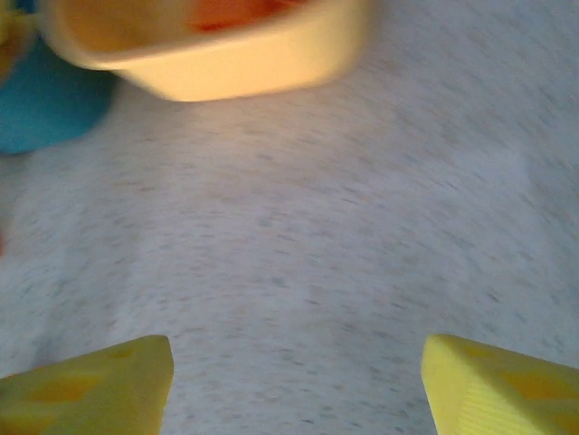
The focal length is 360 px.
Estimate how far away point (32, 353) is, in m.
0.228
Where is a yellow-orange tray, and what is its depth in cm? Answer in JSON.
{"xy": [226, 68], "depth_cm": 15.8}
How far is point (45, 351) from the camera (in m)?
0.224
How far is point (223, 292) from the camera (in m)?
0.191
